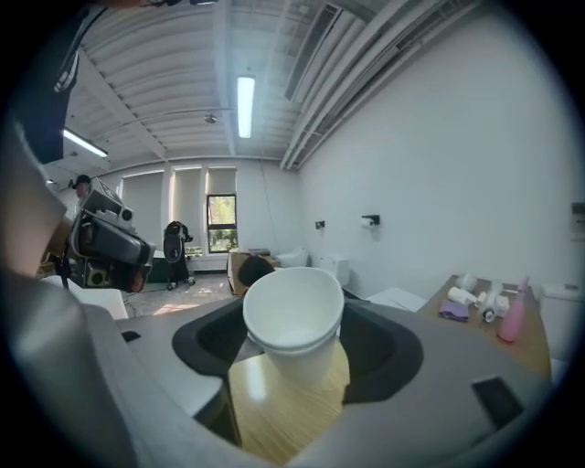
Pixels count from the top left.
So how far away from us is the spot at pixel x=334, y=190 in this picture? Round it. Estimated at 75 inches.
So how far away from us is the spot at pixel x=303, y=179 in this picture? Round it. Estimated at 117 inches.
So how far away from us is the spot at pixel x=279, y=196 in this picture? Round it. Estimated at 123 inches.
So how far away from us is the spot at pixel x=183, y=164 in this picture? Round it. Estimated at 94 inches.
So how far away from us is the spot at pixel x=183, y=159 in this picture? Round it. Estimated at 94 inches.
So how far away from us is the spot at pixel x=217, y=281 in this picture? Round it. Estimated at 91 inches.
